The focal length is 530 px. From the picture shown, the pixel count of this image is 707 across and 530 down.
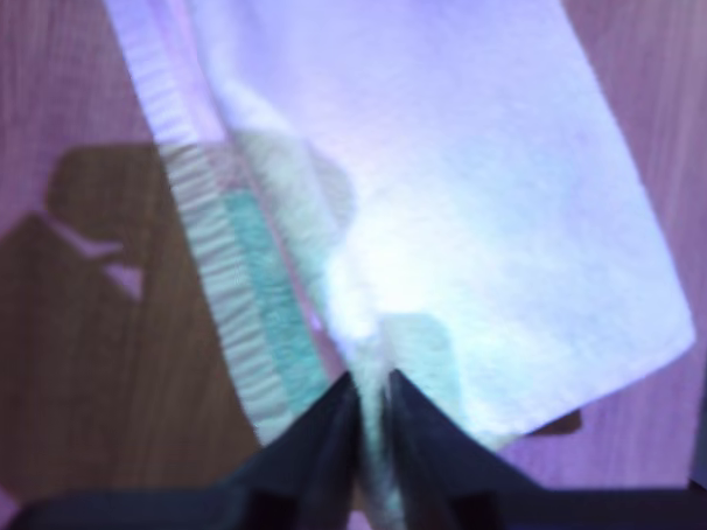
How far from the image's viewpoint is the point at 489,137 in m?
0.159

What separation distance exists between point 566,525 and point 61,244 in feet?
0.558

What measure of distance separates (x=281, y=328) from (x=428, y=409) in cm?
6.2

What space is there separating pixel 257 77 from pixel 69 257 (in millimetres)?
84

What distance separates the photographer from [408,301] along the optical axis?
151 millimetres

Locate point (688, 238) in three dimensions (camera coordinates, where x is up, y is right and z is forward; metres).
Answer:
(0.008, 0.108, 0.171)

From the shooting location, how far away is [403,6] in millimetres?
163

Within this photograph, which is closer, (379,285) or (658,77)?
(379,285)

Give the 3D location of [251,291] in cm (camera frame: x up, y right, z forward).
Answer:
(-0.8, -3.1, 15.9)

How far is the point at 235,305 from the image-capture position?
0.160 m

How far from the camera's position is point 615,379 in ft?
0.519

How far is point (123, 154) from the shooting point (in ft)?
0.572

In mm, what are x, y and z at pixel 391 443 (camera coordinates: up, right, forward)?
(-38, 8, 111)

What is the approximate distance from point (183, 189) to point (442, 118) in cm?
8.3

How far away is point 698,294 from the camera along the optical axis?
0.556 feet

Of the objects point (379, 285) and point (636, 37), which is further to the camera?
point (636, 37)

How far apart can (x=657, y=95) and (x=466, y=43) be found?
0.068 m

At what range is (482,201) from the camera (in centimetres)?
15.7

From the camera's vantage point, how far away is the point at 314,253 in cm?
14.7

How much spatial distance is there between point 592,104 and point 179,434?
0.165m
